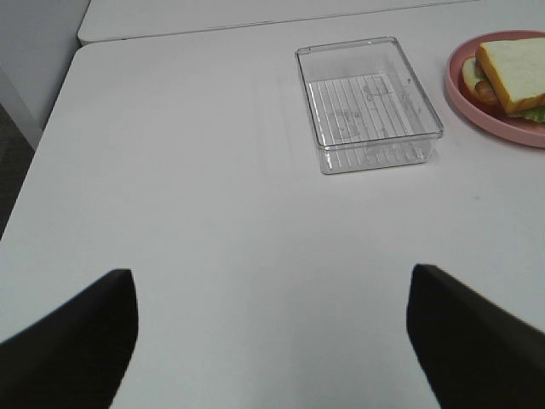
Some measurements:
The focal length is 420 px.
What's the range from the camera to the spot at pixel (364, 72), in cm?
Roughly 58.9 centimetres.
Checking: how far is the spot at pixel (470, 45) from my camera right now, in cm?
That's 57.3 centimetres.
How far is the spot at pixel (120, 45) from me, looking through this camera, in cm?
I'd say 68.6 centimetres.
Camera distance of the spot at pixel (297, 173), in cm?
Around 48.1 centimetres.
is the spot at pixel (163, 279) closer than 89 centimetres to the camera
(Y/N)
Y
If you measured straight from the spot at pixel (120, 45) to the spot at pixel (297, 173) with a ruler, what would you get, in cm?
I'd say 40.4 centimetres.
